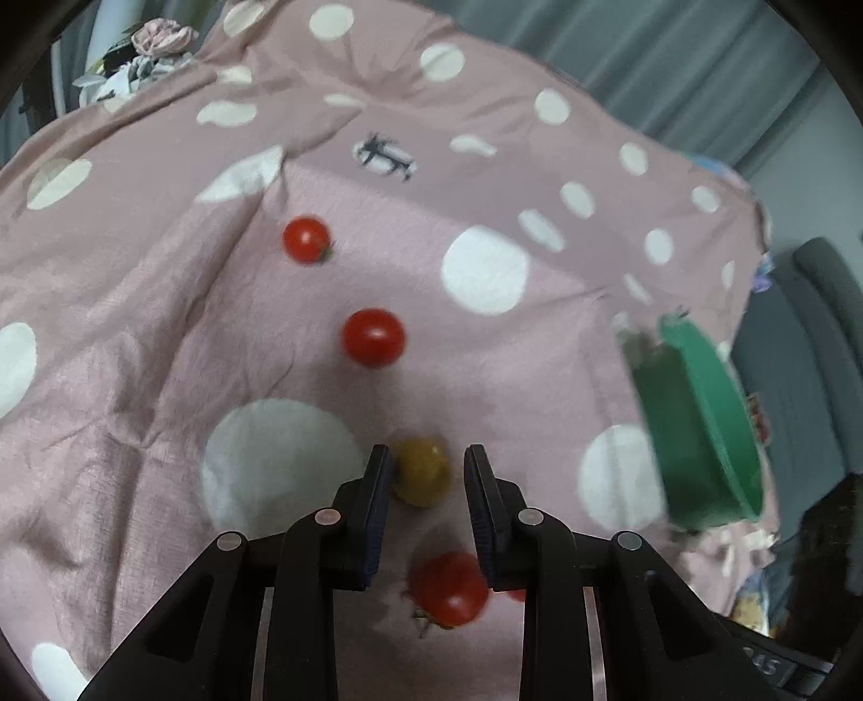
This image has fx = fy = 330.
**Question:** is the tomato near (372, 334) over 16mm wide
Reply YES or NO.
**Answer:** YES

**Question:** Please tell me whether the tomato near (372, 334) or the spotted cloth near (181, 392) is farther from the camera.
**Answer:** the tomato

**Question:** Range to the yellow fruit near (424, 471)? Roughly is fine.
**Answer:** 125mm

